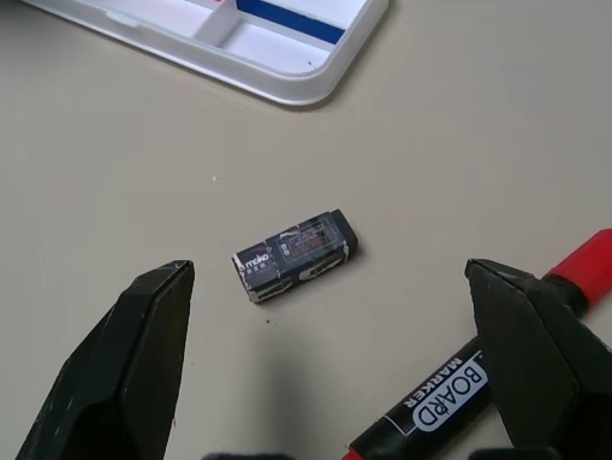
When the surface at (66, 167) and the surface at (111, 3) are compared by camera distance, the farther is the surface at (111, 3).
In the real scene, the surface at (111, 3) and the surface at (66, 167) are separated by 96 mm, point to point.
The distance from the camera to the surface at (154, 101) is 211 mm.
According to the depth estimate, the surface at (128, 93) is 214 mm from the camera.
